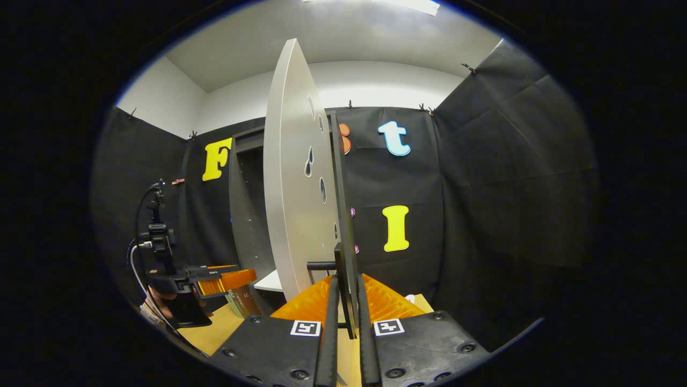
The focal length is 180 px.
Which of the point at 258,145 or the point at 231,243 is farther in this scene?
the point at 231,243

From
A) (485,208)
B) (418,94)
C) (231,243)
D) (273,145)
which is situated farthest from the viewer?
(418,94)

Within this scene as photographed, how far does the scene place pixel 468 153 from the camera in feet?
2.400

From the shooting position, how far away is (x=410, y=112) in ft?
3.446

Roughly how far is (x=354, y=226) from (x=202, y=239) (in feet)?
3.337

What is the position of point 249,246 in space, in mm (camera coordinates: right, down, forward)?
(-329, 191, 510)

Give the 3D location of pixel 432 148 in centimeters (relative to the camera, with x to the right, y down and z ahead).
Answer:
(59.2, -37.6, 101.3)

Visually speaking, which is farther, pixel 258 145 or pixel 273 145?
pixel 258 145

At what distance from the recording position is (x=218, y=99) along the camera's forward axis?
1132 mm

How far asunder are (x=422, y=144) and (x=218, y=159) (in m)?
1.363

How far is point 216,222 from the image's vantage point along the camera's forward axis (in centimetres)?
85.2

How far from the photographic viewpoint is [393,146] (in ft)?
3.251

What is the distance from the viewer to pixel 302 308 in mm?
80

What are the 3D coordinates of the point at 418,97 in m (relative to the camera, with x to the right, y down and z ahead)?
(0.617, -0.944, 1.106)

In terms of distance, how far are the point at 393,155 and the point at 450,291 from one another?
1094 mm

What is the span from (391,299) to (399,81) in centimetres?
167.2

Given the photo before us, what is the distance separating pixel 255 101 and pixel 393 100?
115.8cm

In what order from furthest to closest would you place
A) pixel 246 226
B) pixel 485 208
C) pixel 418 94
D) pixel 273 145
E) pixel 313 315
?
pixel 418 94, pixel 485 208, pixel 246 226, pixel 273 145, pixel 313 315

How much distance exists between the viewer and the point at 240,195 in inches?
19.67

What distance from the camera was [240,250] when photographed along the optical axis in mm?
460

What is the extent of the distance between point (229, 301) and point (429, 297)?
1.275 m

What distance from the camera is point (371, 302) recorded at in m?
0.084

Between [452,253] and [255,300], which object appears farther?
[452,253]
